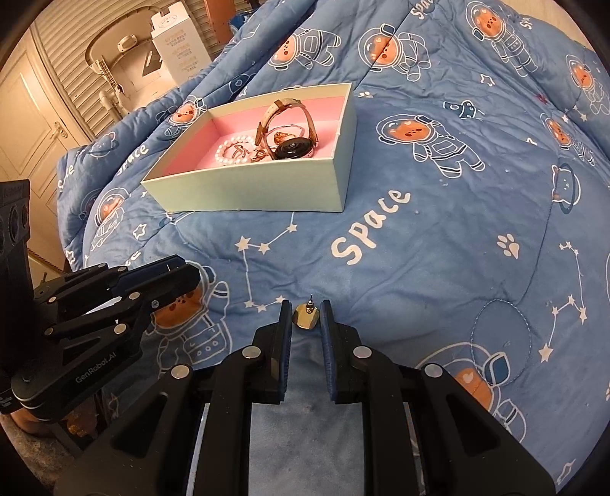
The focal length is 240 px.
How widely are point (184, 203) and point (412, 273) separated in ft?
0.681

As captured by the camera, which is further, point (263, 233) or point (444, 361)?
point (263, 233)

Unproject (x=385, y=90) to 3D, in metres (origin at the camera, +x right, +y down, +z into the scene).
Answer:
(0.112, -0.216, 0.259)

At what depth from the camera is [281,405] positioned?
10.4 cm

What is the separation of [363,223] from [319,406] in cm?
11.9

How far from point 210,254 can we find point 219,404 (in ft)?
0.463

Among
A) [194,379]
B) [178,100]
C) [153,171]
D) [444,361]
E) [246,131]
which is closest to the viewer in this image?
[194,379]

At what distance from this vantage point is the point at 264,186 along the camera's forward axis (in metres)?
0.164

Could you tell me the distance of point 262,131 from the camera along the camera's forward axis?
190 mm

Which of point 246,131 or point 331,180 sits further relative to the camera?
point 246,131

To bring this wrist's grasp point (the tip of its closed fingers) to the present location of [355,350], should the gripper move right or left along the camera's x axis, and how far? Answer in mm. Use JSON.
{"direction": "right", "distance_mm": 17}

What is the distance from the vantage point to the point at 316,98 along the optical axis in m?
0.230

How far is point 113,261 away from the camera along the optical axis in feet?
0.670

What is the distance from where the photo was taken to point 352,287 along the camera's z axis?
0.136 meters

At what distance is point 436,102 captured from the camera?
23.1 centimetres

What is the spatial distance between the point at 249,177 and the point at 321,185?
5.2 centimetres

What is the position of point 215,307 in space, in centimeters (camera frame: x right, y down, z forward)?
(-6.1, 4.2, 14.9)

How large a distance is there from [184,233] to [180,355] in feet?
0.369

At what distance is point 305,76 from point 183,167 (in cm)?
22.3

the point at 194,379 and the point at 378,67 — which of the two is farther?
the point at 378,67

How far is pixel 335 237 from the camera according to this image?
6.22 inches

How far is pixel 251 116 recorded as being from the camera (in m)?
0.267

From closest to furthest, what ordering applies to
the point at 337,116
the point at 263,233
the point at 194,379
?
the point at 194,379, the point at 263,233, the point at 337,116

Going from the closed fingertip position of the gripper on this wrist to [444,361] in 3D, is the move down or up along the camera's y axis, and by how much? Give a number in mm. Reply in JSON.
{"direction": "down", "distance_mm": 26}

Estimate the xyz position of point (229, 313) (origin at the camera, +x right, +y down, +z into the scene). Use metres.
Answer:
(-0.049, 0.044, 0.145)

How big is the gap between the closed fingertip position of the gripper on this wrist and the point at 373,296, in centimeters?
3.9

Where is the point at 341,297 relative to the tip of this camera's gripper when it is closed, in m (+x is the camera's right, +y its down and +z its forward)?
(0.021, -0.007, 0.005)
